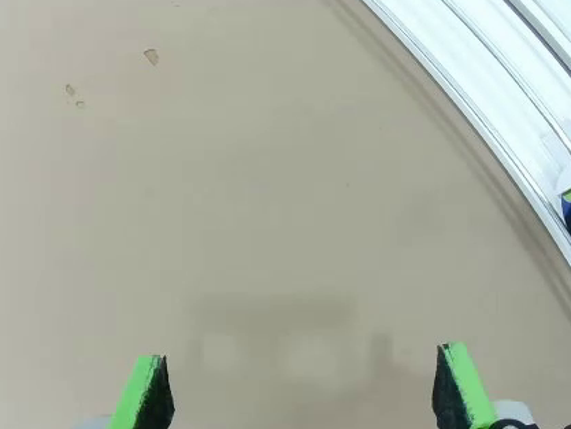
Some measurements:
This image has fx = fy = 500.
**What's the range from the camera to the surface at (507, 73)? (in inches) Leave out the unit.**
9.6

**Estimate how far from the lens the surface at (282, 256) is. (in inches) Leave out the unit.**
10.0

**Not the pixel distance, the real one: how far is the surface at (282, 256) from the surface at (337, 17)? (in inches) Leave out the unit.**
5.5

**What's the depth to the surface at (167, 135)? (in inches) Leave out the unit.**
10.7

